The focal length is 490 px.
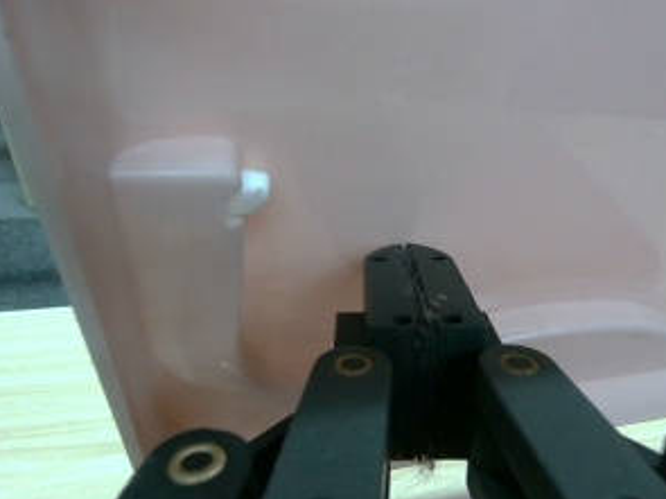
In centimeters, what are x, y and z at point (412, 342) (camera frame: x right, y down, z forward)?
(1.3, 1.5, 7.9)

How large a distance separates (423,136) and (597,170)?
0.055 meters

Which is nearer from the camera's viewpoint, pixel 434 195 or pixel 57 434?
pixel 434 195

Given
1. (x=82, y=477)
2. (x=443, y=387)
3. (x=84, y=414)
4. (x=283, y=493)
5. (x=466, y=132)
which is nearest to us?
(x=283, y=493)

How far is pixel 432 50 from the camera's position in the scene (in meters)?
0.092

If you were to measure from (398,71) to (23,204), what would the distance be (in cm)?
165.5

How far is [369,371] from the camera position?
0.229ft

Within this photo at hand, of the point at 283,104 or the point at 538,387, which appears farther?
the point at 283,104

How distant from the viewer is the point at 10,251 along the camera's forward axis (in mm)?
1307

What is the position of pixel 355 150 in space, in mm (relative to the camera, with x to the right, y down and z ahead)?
(5, -21, 103)

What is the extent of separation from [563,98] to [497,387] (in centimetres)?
7.3

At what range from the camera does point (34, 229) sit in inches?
54.66

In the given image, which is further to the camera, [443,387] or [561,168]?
[561,168]

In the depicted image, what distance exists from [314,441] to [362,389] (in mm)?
12

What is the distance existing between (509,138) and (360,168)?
36 millimetres

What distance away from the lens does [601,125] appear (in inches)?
4.50

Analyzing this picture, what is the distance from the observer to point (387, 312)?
84 millimetres

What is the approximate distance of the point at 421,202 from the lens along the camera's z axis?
0.392 ft

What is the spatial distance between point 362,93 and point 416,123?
0.046 ft

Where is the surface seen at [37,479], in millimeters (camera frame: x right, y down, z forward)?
(-146, 115, 251)

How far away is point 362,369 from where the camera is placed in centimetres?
7.4

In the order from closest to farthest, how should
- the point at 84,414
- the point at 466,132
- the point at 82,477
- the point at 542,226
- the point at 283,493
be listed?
1. the point at 283,493
2. the point at 466,132
3. the point at 542,226
4. the point at 82,477
5. the point at 84,414

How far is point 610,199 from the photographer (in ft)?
0.444
